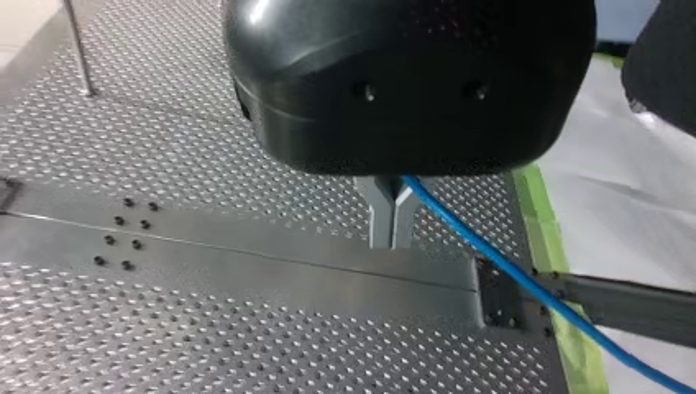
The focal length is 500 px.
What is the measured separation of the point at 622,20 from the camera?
1147 mm

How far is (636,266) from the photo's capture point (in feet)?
2.337

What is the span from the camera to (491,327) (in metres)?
0.598

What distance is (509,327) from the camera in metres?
0.599

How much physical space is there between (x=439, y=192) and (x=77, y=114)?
526mm

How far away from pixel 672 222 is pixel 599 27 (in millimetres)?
549

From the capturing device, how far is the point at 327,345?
545mm

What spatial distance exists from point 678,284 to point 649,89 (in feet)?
1.681

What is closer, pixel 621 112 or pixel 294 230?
pixel 294 230

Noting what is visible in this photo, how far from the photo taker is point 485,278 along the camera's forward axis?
641mm

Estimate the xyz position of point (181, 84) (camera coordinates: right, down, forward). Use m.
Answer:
(-0.272, -0.202, 0.789)

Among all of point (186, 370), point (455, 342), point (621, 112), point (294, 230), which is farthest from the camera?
point (621, 112)

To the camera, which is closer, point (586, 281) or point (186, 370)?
point (186, 370)

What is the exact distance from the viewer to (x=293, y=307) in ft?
1.861

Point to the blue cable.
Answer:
(499, 260)

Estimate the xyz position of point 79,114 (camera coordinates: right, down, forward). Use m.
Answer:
(-0.385, -0.139, 0.704)

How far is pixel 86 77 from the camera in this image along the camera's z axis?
716 millimetres

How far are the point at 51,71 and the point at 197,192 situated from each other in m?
0.328
